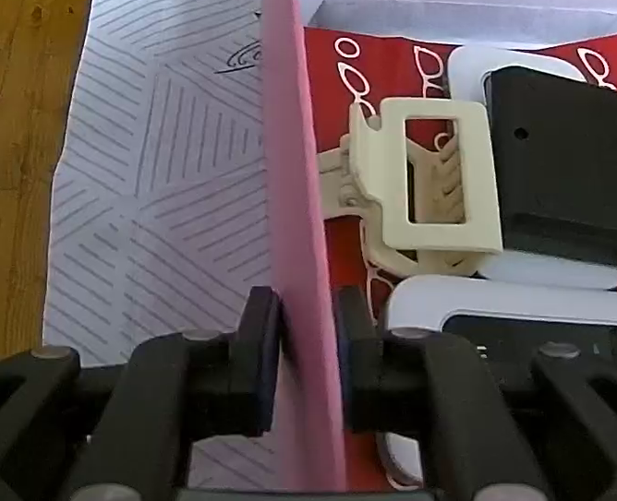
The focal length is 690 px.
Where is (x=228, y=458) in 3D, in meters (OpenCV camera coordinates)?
(-0.022, 0.059, 0.187)

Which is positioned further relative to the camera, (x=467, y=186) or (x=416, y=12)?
(x=416, y=12)

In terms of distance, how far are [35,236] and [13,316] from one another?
12.1cm

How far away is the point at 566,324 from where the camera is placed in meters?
0.19

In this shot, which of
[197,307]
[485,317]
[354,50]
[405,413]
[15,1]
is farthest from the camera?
[15,1]

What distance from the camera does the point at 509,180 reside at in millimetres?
197

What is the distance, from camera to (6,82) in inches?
40.39

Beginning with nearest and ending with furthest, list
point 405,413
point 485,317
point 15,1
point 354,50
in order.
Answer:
point 405,413 → point 485,317 → point 354,50 → point 15,1

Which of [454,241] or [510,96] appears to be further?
[510,96]

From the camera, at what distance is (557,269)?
20.2 cm

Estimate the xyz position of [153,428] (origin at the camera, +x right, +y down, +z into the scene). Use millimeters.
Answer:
(-17, 20, 75)

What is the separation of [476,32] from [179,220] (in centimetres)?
13.2

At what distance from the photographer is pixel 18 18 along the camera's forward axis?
3.558 ft

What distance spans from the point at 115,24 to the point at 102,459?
0.747ft

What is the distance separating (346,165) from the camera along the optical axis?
0.649 feet

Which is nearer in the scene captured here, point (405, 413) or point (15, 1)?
point (405, 413)

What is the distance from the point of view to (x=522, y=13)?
0.795ft

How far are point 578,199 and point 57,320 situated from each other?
164 millimetres

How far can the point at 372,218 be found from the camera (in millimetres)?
194

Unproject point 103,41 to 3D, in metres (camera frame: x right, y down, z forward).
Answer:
(-0.082, -0.081, 0.256)

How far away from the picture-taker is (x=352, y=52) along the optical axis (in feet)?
0.79

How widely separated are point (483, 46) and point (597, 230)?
0.302ft

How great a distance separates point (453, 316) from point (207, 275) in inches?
3.04
